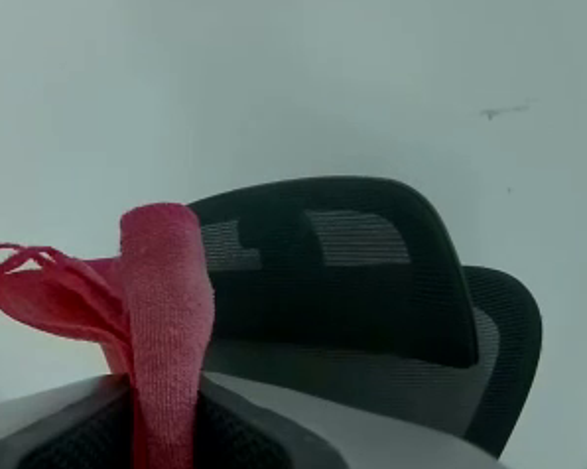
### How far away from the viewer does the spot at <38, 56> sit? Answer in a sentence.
From the viewpoint of this photo, the spot at <38, 56> is 362 millimetres away.

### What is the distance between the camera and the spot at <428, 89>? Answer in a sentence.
The spot at <428, 89> appears at a camera distance of 381 millimetres.

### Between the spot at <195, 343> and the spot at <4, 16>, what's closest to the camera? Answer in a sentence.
Comparing the spot at <195, 343> with the spot at <4, 16>, the nearer to the camera is the spot at <195, 343>.

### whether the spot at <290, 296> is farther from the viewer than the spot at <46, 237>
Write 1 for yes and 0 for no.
0

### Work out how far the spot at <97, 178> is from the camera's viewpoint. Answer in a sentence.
The camera is separated from the spot at <97, 178> by 418 millimetres.

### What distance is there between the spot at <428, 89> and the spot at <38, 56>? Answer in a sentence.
The actual distance between the spot at <428, 89> and the spot at <38, 56> is close to 652 millimetres.

